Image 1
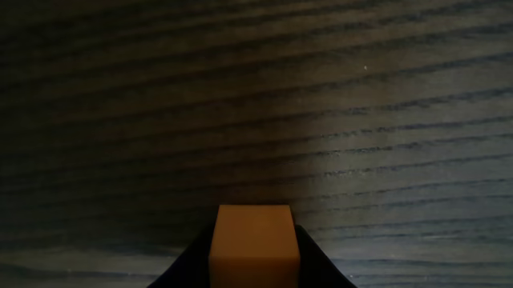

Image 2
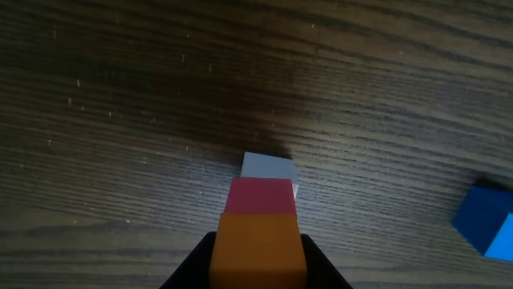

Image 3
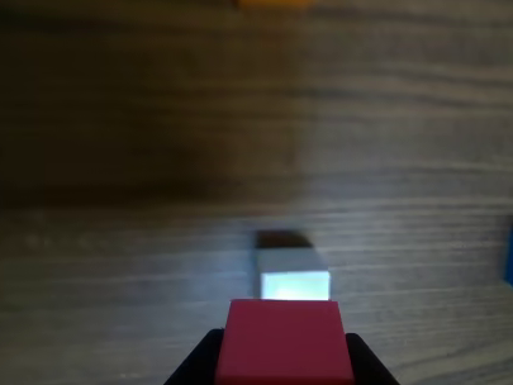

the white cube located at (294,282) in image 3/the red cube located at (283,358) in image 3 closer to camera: The red cube
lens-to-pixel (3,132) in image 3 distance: 16 centimeters
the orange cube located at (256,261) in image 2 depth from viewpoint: 7 centimeters
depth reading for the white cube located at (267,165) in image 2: 14 centimeters
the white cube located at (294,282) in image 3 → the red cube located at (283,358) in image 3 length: 7 centimeters
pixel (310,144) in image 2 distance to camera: 14 centimeters
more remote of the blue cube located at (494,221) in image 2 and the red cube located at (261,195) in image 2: The blue cube
